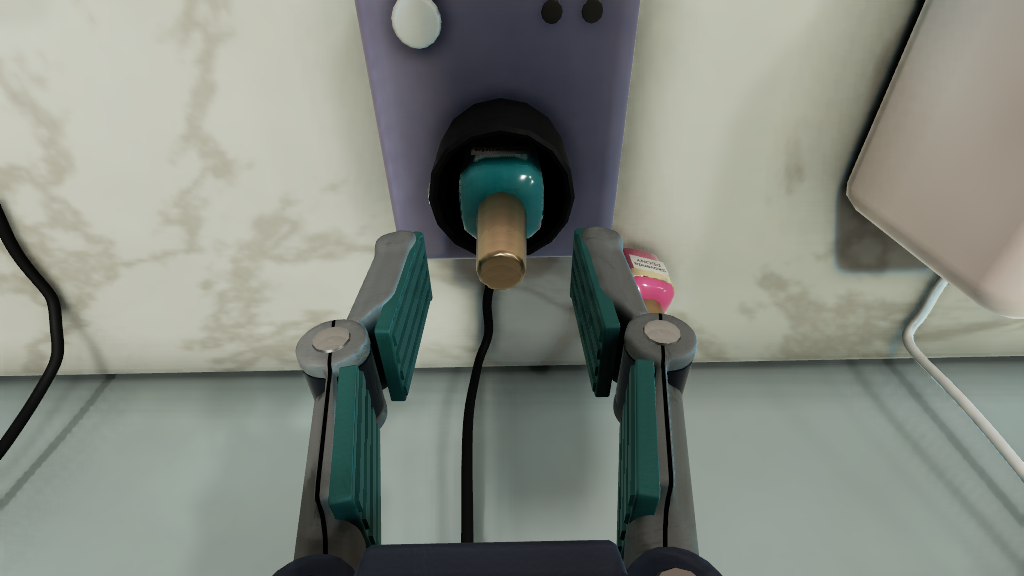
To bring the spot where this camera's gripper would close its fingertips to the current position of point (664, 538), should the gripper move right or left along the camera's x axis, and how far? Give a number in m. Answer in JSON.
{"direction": "right", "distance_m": 0.027}

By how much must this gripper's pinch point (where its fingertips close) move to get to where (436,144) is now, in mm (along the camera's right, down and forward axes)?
(-29, -63, 71)

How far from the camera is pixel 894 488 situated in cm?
27.8

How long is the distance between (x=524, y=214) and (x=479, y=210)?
16 millimetres

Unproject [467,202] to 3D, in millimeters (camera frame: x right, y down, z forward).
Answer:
(-16, -31, 175)

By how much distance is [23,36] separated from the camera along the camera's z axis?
221 millimetres

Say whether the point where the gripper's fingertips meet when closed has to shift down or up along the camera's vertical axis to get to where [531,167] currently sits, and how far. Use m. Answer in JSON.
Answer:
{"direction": "up", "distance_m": 0.044}

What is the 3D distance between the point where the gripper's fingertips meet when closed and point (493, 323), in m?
0.193

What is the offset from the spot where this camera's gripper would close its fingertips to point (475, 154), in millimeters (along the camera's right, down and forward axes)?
(-10, -50, 40)

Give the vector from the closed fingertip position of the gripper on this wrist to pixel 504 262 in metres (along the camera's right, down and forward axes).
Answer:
(0.001, -0.008, 0.005)

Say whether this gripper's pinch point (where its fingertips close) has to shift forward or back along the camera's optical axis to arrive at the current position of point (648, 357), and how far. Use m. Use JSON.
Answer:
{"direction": "back", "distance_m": 0.039}

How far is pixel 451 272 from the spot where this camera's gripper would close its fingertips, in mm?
170

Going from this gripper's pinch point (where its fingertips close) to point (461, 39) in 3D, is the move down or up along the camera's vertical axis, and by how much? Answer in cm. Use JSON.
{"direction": "up", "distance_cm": 9.6}

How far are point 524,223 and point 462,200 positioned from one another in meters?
0.028

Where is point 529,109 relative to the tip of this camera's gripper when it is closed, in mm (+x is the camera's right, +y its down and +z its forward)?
(10, -71, 54)

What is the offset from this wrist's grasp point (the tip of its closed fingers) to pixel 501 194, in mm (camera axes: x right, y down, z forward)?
(0, -33, 30)

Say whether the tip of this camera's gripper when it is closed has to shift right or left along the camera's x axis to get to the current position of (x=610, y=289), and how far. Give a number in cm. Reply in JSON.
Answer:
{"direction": "right", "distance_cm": 2.7}

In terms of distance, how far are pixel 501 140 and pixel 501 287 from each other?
0.241 feet

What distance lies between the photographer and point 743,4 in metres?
0.217

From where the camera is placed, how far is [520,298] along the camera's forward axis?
315 mm
